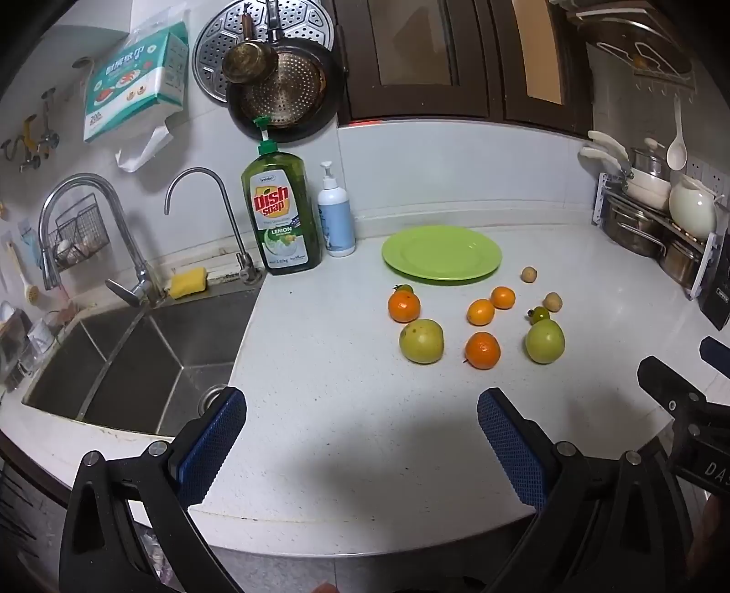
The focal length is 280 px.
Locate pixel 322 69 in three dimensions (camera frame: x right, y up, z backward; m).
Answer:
(-0.070, 0.429, -0.362)

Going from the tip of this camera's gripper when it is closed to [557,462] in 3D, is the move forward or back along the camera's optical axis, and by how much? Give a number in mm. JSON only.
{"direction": "back", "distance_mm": 74}

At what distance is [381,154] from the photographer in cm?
51.4

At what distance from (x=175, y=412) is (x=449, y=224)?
0.78 metres

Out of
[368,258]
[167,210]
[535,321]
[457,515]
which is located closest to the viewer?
[457,515]

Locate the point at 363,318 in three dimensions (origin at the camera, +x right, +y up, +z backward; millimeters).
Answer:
(3, -12, -388)

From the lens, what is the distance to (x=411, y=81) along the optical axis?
0.48 m

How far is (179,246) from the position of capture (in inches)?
22.83

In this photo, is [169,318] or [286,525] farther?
[169,318]

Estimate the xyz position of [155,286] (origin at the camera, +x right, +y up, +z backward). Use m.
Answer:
(-0.491, 0.055, -0.536)

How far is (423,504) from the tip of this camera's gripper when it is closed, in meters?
0.14

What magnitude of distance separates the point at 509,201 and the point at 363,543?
71.7cm

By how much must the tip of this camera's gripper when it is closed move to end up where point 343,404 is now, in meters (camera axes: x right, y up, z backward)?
(-0.018, -0.063, -0.147)

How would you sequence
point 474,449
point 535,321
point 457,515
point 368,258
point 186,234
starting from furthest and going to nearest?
point 186,234 > point 368,258 > point 535,321 > point 474,449 > point 457,515

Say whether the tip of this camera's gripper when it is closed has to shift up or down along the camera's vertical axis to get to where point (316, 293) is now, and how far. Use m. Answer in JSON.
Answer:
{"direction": "up", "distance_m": 0.060}

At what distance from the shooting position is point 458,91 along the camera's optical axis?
479mm

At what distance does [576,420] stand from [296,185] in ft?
1.67

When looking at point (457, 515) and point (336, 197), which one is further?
point (336, 197)

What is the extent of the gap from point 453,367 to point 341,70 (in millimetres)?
544

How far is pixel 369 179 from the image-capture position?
0.55m

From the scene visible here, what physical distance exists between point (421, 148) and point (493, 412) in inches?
22.34

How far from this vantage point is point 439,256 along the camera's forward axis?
1.631 ft

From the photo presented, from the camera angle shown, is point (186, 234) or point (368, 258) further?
point (186, 234)

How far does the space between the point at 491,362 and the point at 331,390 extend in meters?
0.18

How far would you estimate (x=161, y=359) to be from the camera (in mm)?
556

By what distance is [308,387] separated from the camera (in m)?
0.30

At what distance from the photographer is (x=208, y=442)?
72 millimetres
